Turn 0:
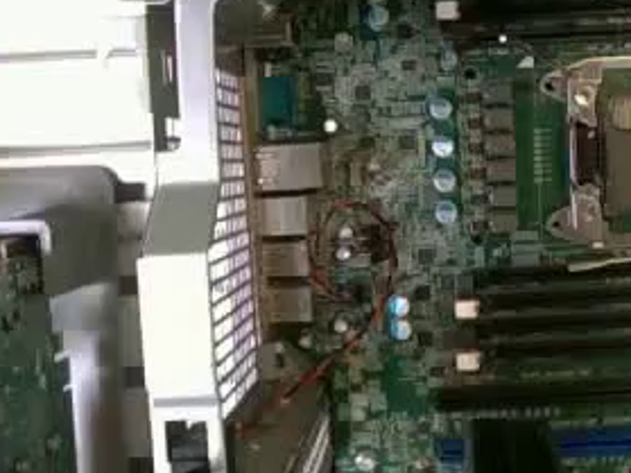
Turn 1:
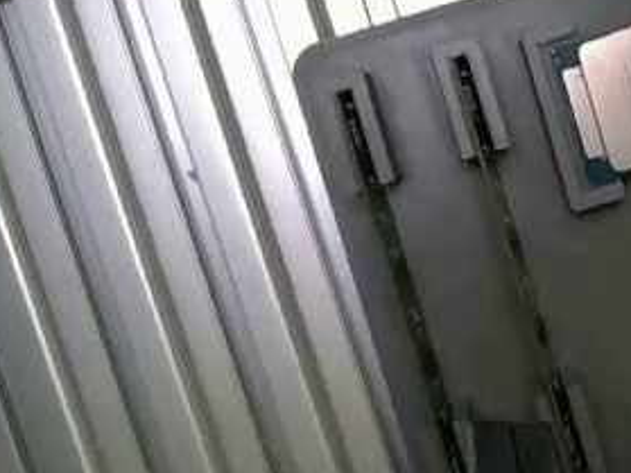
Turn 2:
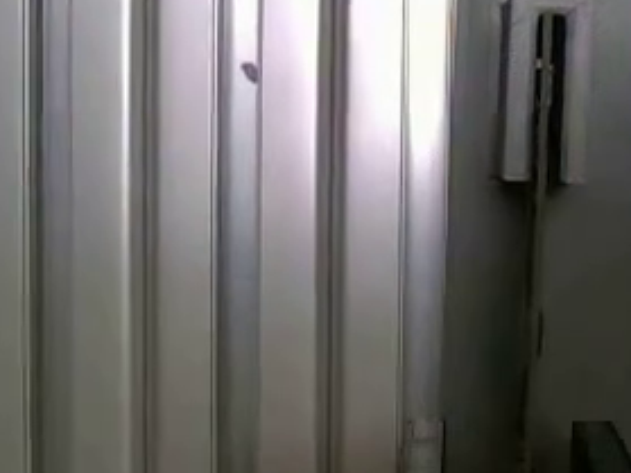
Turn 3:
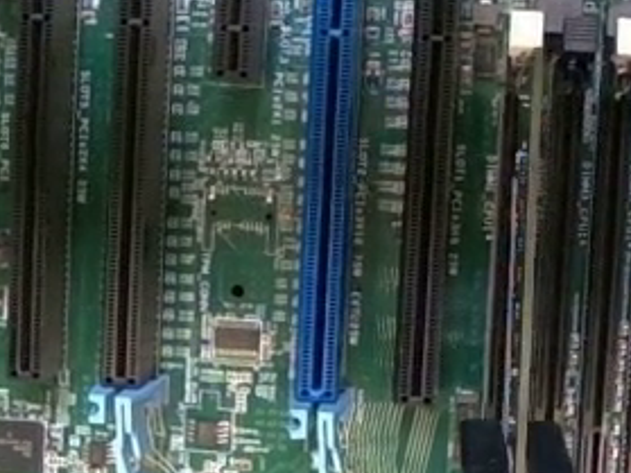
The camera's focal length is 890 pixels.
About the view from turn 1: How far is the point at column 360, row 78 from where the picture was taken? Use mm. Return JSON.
{"result_mm": 264}
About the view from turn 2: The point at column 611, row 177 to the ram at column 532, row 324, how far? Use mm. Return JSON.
{"result_mm": 34}
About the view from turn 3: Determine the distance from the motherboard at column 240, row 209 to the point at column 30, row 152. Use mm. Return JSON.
{"result_mm": 44}
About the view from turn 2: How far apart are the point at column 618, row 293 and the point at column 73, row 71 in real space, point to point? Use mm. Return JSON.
{"result_mm": 124}
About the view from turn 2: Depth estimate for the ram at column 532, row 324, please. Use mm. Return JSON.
{"result_mm": 177}
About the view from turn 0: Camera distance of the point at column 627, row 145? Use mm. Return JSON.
{"result_mm": 342}
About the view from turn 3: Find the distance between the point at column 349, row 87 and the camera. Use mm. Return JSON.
{"result_mm": 180}
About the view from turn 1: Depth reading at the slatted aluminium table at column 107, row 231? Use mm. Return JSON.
{"result_mm": 311}
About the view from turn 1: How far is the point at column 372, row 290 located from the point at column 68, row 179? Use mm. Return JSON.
{"result_mm": 109}
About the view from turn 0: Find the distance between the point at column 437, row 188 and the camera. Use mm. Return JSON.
{"result_mm": 350}
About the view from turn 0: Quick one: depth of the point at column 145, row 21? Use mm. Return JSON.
{"result_mm": 229}
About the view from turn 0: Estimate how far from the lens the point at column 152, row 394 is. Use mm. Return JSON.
{"result_mm": 219}
